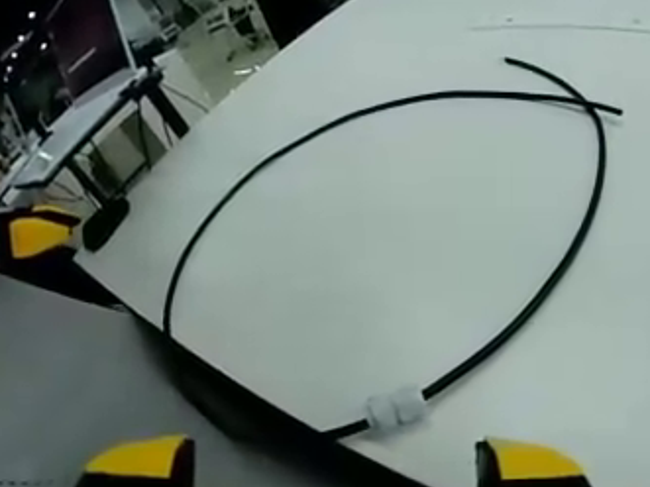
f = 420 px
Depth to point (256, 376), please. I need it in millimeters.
The camera is 282 millimeters from point (256, 376).

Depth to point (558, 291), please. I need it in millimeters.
The camera is 222 millimeters from point (558, 291).

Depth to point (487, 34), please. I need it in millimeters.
The camera is 505 millimeters from point (487, 34).

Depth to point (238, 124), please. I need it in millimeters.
The camera is 632 millimeters from point (238, 124).

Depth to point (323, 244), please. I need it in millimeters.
The camera is 346 millimeters from point (323, 244).

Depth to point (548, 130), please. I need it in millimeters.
The camera is 321 millimeters from point (548, 130).

